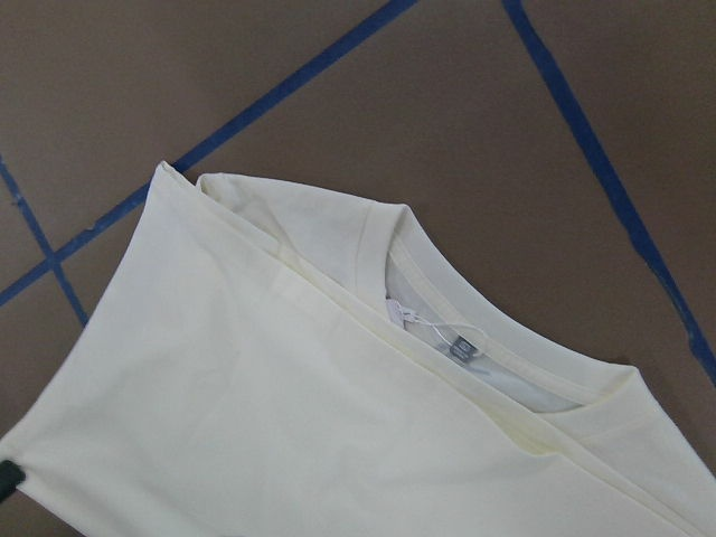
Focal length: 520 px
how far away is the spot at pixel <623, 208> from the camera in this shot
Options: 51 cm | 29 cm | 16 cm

29 cm

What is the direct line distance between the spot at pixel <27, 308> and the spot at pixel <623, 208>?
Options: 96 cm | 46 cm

46 cm

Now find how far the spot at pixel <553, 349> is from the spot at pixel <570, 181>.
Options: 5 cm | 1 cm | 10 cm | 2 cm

10 cm

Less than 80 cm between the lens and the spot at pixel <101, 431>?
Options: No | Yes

Yes

